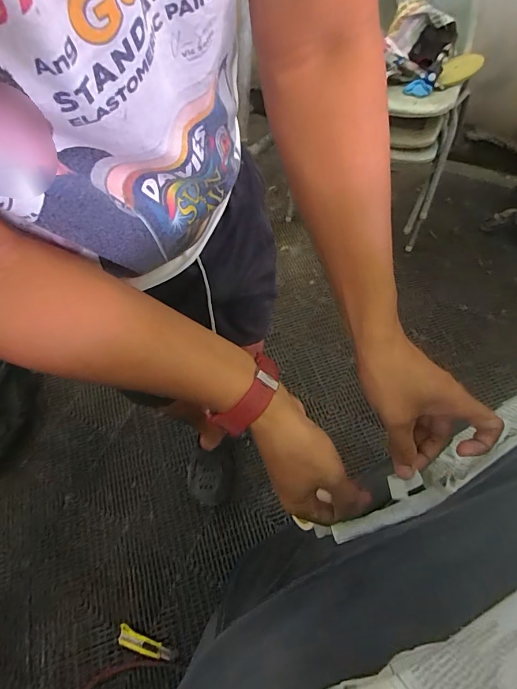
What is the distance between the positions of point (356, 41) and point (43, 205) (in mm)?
241

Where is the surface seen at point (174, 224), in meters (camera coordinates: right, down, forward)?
(-0.078, -0.112, 0.350)

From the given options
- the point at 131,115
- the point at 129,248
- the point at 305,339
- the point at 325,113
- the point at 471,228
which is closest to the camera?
the point at 131,115

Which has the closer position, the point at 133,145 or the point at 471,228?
the point at 133,145

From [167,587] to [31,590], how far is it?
1.217 ft

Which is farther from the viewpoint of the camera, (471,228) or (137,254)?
(471,228)

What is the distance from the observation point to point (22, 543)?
107.7 cm

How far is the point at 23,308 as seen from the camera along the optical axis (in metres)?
0.240

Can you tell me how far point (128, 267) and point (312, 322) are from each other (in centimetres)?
114.5

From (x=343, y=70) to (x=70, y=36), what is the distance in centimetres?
18.5

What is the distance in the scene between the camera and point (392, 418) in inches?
13.55

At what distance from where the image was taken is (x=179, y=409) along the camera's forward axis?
0.899 m

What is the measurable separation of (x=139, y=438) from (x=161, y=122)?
1.127m

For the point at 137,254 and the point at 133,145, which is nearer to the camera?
the point at 133,145

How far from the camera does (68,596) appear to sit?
1.015 metres

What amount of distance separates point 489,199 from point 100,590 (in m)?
2.047

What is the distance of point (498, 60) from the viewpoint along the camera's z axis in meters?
1.708

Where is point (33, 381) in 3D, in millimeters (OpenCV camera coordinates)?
(-737, 122, 1234)

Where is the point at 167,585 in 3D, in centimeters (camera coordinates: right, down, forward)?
(-24.6, 65.0, 101.6)

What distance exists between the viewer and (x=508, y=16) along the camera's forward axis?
1.582 metres

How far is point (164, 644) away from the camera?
0.947m

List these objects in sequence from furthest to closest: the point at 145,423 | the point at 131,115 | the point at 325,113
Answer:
the point at 145,423, the point at 325,113, the point at 131,115

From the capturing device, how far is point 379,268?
1.096ft
